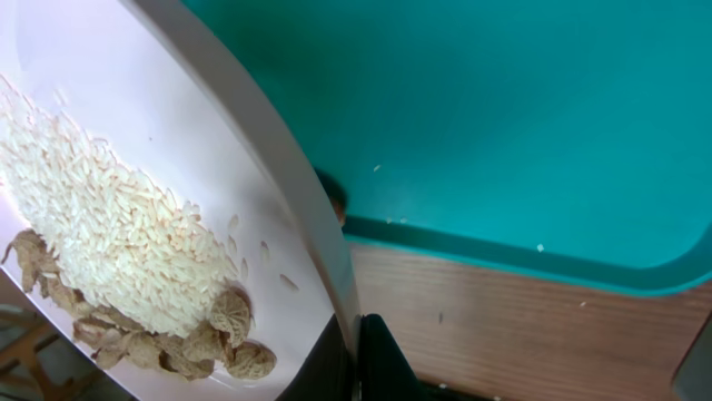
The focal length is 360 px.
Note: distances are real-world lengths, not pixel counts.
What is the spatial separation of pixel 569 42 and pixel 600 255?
16.3cm

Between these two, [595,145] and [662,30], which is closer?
[662,30]

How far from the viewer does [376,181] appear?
11.56 inches

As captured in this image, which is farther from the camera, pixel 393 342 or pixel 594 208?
pixel 594 208

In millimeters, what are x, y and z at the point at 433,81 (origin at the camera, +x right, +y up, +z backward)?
(53, 84, -252)

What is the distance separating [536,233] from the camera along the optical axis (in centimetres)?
28.4

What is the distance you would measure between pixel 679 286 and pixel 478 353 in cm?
17.2

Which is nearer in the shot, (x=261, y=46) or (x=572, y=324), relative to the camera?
(x=261, y=46)

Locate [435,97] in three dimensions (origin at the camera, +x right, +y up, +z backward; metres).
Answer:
(0.056, 0.074, -0.257)

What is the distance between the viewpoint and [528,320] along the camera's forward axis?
32.5 cm

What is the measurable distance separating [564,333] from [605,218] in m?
0.12

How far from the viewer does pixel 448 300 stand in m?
0.33

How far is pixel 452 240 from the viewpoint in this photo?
0.992 ft

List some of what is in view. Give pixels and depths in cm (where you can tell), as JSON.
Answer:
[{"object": "teal serving tray", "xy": [502, 133], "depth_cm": 25.7}, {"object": "round white plate", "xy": [167, 100]}]

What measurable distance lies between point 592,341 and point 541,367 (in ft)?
0.18

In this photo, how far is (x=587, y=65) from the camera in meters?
0.23

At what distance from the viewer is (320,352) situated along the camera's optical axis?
7.0 centimetres

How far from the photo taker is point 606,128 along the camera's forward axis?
0.793ft
